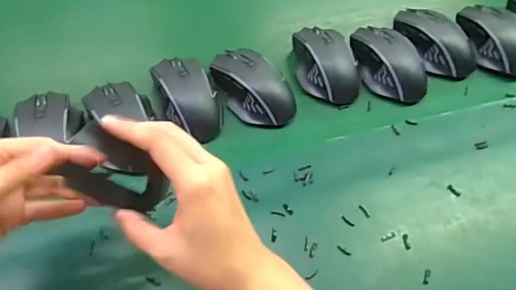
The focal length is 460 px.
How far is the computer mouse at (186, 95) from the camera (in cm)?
52.0
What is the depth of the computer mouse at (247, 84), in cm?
53.0
